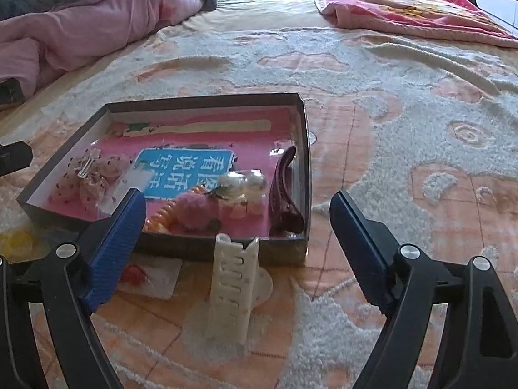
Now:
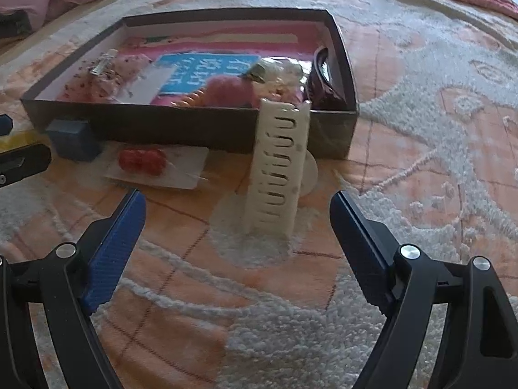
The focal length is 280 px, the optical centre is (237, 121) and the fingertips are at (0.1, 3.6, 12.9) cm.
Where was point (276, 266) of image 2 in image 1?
[234, 363]
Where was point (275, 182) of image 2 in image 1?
[229, 305]
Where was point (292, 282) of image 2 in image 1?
[245, 375]
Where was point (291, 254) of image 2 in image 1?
[246, 353]
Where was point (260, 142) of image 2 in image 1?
[216, 274]
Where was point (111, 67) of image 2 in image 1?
[95, 169]
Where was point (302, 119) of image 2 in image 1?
[249, 258]
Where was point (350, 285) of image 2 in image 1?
[291, 380]
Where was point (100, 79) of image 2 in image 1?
[86, 182]
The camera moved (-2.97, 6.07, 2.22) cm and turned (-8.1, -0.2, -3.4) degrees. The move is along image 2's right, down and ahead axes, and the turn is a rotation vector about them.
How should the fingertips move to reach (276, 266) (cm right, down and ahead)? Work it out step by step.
Same point in image 1: (234, 363)
Lens distortion: too large to triangulate
Depth ≈ 12.4 cm
Right of the camera ≈ 1.9 cm
Down from the camera ≈ 7.2 cm
Offset = (right, down, depth) - fingertips = (1.9, 7.2, 12.4) - (0.1, 3.6, 12.9) = (1.8, 3.6, -0.5) cm
Between the fingers? no
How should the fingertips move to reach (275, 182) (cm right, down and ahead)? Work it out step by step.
Same point in image 1: (229, 305)
Lens distortion: too large to triangulate
Depth ≈ 13.6 cm
Right of the camera = (x - centre x) * depth / focal length = (275 - 237) * 13.6 / 280 = 1.8 cm
Down from the camera = (y - centre y) * depth / focal length = (182 - 121) * 13.6 / 280 = 3.0 cm
Offset = (right, down, depth) - fingertips = (1.8, 3.0, 13.6) - (0.1, 3.6, 12.9) = (1.7, -0.6, 0.7) cm
Between the fingers? maybe
